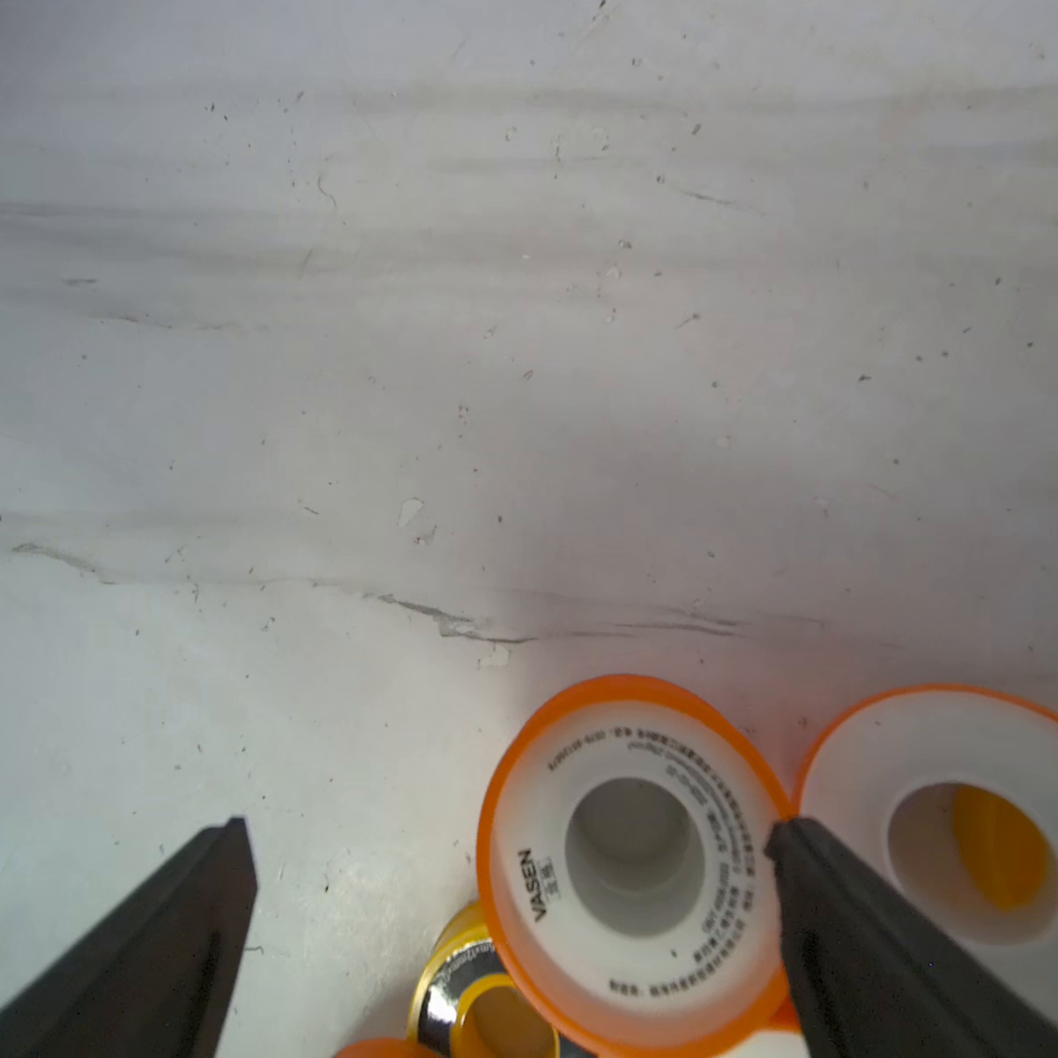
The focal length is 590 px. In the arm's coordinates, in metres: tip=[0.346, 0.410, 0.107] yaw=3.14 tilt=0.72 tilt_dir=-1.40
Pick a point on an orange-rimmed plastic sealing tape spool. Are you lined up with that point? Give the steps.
Orange-rimmed plastic sealing tape spool: pixel (620, 765)
Spot straight below the gripper: (535, 797)
Offset right in the image ~ 0.020 m
Offset up in the image ~ 0.007 m
Image right, in the arm's axes = (cos(yaw), sin(yaw)) = (cos(3.14), sin(3.14)) = (-1.000, 0.002)
Image up, in the arm's axes = (-sin(yaw), cos(yaw)) = (-0.002, -1.000)
Move = offset right * image right + offset up * image up = 0.020 * (-1.000, 0.002) + 0.007 * (-0.002, -1.000) = (-0.020, -0.007) m
Target = tip + move = (0.346, 0.410) + (-0.020, -0.007) = (0.326, 0.403) m
Distance to move = sqrt((-0.020)**2 + (-0.007)**2) = 0.021 m
Lined up (within 0.02 m)? 0.021 >= 0.02, so no
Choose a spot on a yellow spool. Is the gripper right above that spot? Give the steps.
Yellow spool: pixel (1002, 846)
Spot straight below the gripper: (535, 797)
Offset right in the image ~ 0.113 m
Offset up in the image ~ -0.012 m
Image right, in the arm's axes = (cos(yaw), sin(yaw)) = (cos(3.14), sin(3.14)) = (-1.000, 0.002)
Image up, in the arm's axes = (-sin(yaw), cos(yaw)) = (-0.002, -1.000)
Move = offset right * image right + offset up * image up = 0.113 * (-1.000, 0.002) + (-0.012) * (-0.002, -1.000) = (-0.113, 0.012) m
Target = tip + move = (0.346, 0.410) + (-0.113, 0.012) = (0.233, 0.422) m
Distance to move = sqrt((-0.113)**2 + 0.012**2) = 0.114 m
Lined up (within 0.02 m)? 0.114 >= 0.02, so no
